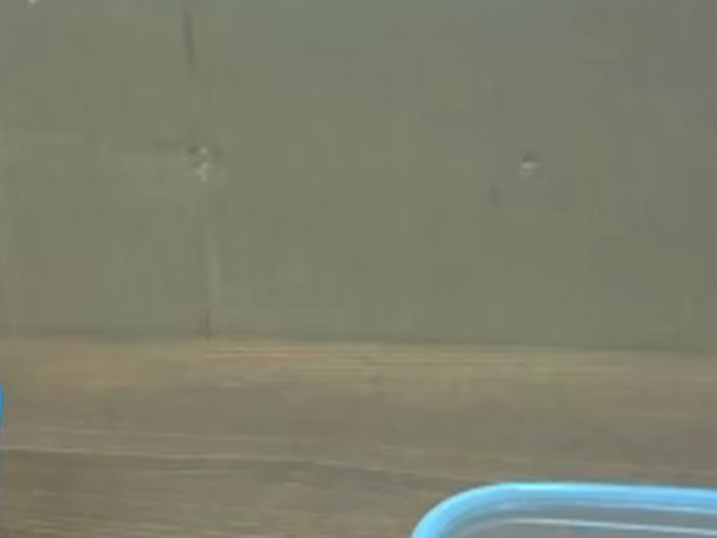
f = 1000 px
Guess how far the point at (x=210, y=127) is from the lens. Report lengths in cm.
61.4

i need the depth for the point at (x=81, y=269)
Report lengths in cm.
65.5

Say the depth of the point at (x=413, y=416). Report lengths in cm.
55.3

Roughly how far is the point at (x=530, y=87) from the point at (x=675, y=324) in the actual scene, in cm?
16.3

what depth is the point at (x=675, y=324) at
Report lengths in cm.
62.2

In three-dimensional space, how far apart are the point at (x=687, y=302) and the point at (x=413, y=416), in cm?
17.9

